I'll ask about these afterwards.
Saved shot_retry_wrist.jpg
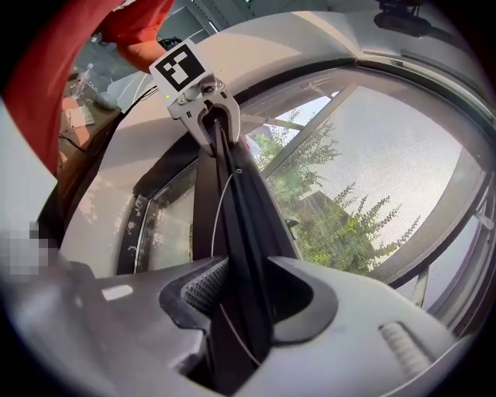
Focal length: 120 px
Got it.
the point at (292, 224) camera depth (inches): 18.0
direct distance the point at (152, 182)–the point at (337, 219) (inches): 34.1
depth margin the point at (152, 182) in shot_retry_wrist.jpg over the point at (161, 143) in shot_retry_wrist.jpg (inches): 5.1
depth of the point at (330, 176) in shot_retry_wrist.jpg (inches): 15.6
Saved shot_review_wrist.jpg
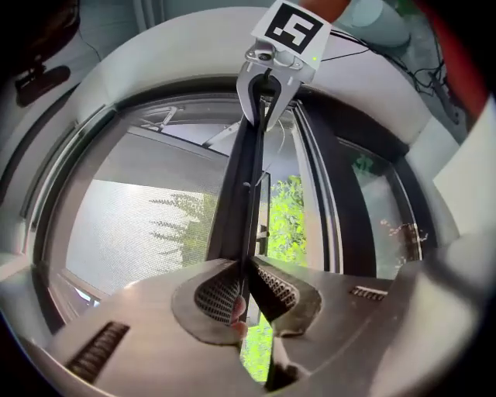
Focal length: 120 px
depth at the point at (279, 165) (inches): 23.5
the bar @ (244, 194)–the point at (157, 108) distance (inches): 19.8
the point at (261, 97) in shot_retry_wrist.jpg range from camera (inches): 13.8
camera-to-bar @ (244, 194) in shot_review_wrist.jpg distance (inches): 5.0
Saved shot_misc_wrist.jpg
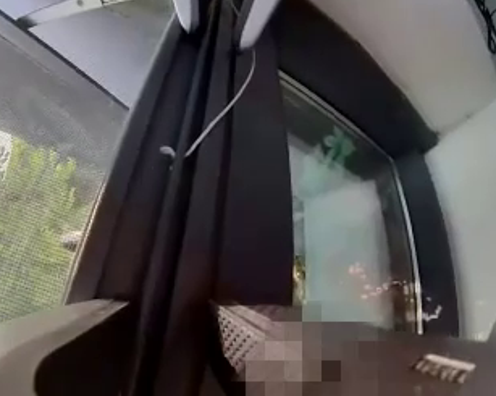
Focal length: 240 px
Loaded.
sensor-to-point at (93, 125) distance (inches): 17.1
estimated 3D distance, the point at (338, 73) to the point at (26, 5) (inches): 26.0
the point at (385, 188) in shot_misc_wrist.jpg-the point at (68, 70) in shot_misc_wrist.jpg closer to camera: point at (68, 70) in shot_misc_wrist.jpg
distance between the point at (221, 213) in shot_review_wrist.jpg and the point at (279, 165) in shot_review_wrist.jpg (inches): 21.9
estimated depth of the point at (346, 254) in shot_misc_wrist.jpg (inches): 33.2
